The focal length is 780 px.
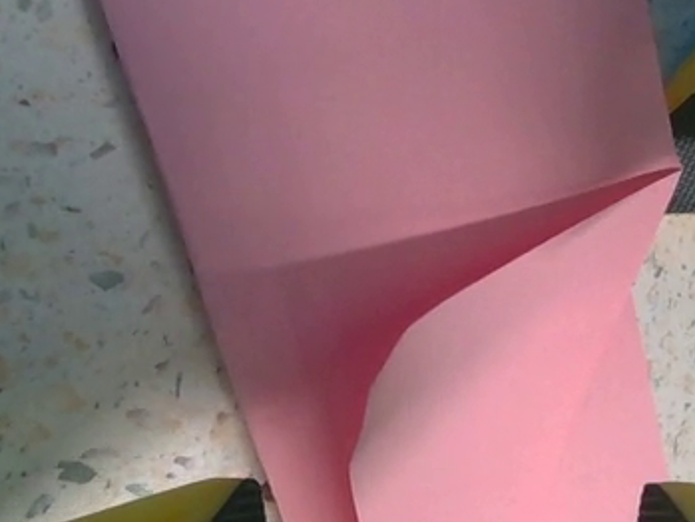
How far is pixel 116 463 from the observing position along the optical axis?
11.4 cm

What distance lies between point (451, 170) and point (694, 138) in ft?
0.18

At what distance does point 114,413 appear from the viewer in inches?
4.46

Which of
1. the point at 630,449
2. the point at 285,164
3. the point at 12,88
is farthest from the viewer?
the point at 630,449

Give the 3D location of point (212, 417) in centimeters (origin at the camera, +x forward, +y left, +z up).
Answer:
(12.1, 2.0, -2.3)

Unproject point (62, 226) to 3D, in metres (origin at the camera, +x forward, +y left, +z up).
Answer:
(0.108, 0.038, 0.005)

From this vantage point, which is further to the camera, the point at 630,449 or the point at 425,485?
the point at 630,449

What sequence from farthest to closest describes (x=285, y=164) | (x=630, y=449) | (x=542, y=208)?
(x=630, y=449) → (x=542, y=208) → (x=285, y=164)

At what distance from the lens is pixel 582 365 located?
0.526ft

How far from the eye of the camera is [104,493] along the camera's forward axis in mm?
114

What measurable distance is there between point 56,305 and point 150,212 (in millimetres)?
18

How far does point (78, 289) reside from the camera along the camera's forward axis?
11.0 cm

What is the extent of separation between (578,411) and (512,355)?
0.03 m

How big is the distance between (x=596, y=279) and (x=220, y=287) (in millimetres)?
79

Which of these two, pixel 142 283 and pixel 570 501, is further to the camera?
pixel 570 501

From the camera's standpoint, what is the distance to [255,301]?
123 millimetres

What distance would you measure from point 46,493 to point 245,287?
3.8 centimetres

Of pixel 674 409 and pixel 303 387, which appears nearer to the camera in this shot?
pixel 303 387

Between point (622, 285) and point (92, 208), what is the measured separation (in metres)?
0.11

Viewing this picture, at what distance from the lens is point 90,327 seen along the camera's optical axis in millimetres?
111

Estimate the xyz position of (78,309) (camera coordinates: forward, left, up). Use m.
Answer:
(0.110, 0.036, -0.007)

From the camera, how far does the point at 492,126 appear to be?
143mm

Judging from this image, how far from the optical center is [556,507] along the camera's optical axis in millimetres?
161
